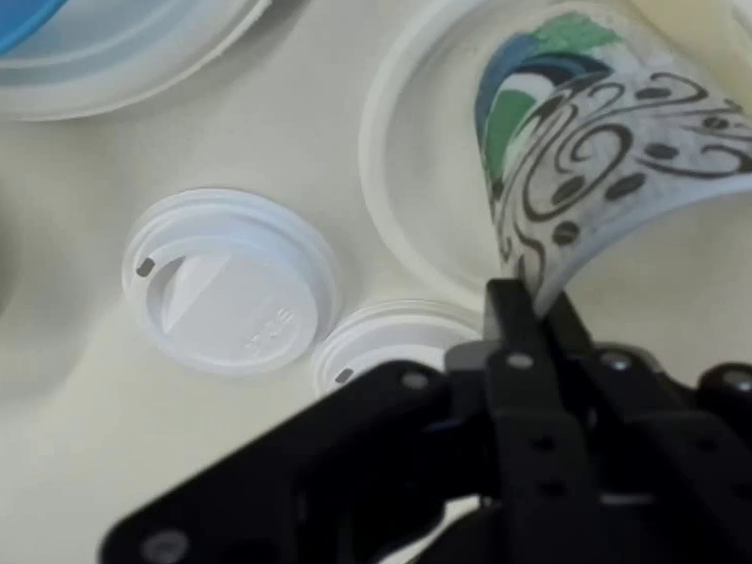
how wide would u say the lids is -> ~84 millimeters
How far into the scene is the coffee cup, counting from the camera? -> ~156 millimeters
